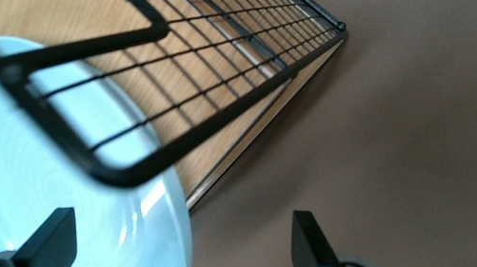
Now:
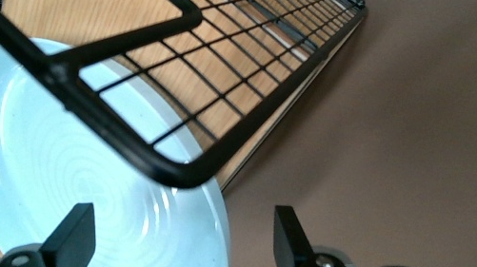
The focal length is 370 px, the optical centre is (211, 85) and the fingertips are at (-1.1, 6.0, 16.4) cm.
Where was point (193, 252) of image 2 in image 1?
[156, 260]
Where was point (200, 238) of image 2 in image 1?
[163, 245]
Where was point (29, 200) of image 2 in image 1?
[0, 200]
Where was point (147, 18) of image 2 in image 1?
[125, 26]
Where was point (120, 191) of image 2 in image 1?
[89, 194]
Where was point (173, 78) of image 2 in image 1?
[134, 84]
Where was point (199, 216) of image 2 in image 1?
[162, 224]
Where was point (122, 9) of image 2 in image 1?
[102, 15]
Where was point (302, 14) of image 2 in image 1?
[277, 33]
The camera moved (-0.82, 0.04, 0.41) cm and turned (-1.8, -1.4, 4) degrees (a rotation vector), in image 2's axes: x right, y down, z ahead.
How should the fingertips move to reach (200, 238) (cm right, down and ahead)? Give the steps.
In image 1: (163, 245)
Lens distortion: small
With the camera's turn undone = (163, 245) rotated by (1.8, 1.4, -4) degrees = (183, 234)
Shift in x = 183 − 200 = -17 px
Pixels from centre = 183 − 211 = -28 px
Depth = (focal length × move right − pixels from centre × move ahead) / shift = (370 × (-0.82) − (-28) × 0.41) / (-17) = (-303.4 − (-11.48)) / (-17) = -291.92 / (-17) = 17.2 cm
Right of the camera = (x − centre x) × depth / focal length = (200 − 211) × 17.2 / 370 = -0.5 cm
Down from the camera = (y − centre y) × depth / focal length = (238 − 85) × 17.2 / 370 = 7.1 cm
From the fingertips = (right, down, depth) − fingertips = (-0.5, 7.1, 17.2) − (-1.1, 6.0, 16.4) = (0.6, 1.1, 0.8) cm
Would closing now pinch that exact spot? maybe
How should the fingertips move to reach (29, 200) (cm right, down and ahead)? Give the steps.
In image 1: (0, 200)
Lens distortion: small
With the camera's turn undone = (0, 200) rotated by (1.8, 1.4, -4) degrees = (22, 200)
Shift in x = 22 − 29 = -7 px, too small to triangulate
Depth ≈ 23.8 cm
Right of the camera ≈ -11.8 cm
Down from the camera ≈ 7.6 cm
From the fingertips = (right, down, depth) − fingertips = (-11.8, 7.6, 23.8) − (-1.1, 6.0, 16.4) = (-10.7, 1.6, 7.4) cm
Would closing now pinch that exact spot? no
